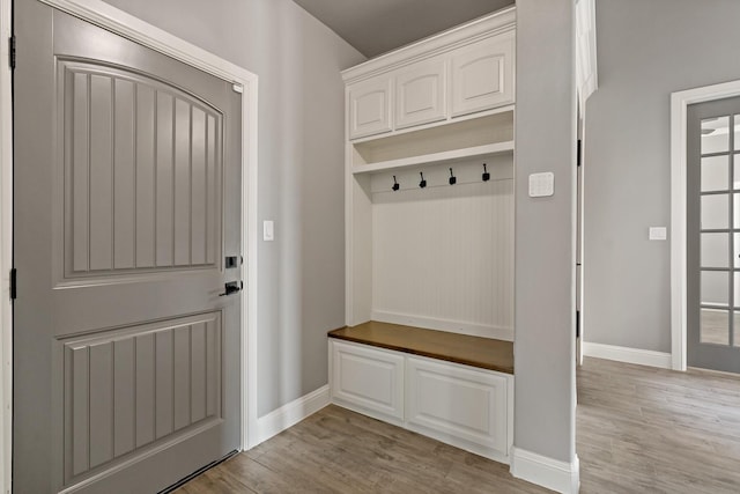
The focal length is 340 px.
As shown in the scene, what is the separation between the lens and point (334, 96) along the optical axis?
262 cm

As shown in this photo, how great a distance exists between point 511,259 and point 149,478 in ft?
7.65

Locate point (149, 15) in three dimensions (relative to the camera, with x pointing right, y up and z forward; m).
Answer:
(-0.99, 1.04, 1.55)

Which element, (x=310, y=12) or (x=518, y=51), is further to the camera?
(x=310, y=12)

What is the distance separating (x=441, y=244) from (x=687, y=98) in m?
2.58

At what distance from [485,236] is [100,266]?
2.20m

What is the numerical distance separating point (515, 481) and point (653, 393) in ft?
5.58

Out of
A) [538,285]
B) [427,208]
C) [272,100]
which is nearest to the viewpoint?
[538,285]

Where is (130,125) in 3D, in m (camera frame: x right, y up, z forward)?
(-1.04, 0.53, 1.49)

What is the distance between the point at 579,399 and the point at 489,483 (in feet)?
4.20

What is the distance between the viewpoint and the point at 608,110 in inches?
132

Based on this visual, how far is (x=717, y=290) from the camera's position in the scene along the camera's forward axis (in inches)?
117

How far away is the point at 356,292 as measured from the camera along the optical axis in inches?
110

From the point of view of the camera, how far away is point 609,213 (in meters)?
3.36

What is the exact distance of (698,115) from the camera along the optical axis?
3.01 m

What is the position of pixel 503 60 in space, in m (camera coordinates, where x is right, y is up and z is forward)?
(0.78, 1.09, 2.01)

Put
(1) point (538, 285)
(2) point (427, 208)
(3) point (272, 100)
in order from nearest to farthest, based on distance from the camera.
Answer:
(1) point (538, 285)
(3) point (272, 100)
(2) point (427, 208)

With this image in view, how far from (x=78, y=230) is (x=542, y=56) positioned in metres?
2.19

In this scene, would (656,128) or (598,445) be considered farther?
(656,128)

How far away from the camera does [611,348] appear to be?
3.36m

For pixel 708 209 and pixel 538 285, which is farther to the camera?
pixel 708 209

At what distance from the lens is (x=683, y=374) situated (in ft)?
9.71

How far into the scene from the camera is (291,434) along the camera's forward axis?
2.13m
